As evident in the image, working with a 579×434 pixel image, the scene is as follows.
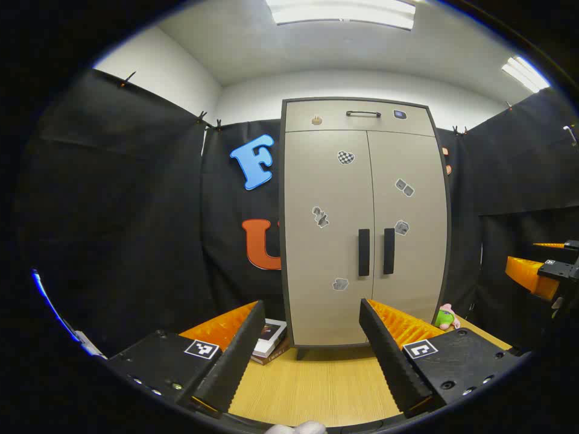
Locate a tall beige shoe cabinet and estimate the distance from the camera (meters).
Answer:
(365, 228), 0.502 meters

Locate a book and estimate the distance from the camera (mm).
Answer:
[269, 340], 636 mm

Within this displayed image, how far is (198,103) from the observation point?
4.256 feet

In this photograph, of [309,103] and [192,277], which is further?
[192,277]

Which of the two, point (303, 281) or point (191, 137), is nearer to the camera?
point (303, 281)

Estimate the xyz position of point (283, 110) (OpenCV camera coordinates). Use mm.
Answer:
(-32, -405, 559)

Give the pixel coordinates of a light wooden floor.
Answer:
(319, 386)

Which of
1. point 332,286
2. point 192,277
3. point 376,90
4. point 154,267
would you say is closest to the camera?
point 332,286

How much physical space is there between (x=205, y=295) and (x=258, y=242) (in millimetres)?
469

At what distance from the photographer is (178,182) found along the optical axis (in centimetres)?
86.8

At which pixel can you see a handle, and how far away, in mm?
[363,113], 520 mm

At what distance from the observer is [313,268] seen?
52.1cm

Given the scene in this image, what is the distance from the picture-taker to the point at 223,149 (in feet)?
3.586

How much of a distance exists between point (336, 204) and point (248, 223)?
2.105 ft

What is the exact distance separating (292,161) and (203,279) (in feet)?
2.819

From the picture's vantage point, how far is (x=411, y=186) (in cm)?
48.9

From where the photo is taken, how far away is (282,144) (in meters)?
0.548

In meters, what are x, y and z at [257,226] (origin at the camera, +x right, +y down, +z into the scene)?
(-0.174, 0.061, 1.041)

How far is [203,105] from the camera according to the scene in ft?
4.490

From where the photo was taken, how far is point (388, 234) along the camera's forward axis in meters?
0.487

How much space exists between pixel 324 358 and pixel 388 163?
85.7 cm
